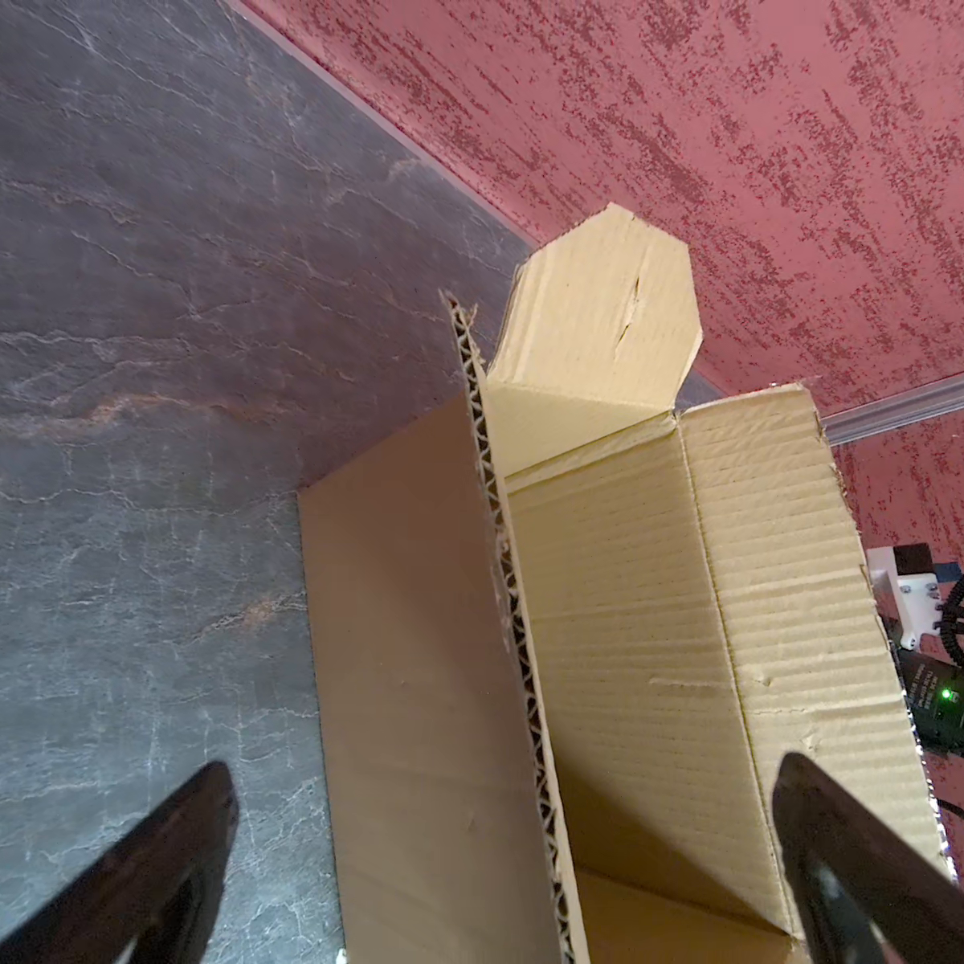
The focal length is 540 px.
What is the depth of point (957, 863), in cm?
61.0
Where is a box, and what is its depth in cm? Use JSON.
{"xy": [594, 617], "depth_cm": 30.4}
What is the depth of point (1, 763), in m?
0.203
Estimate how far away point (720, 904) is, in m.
0.258
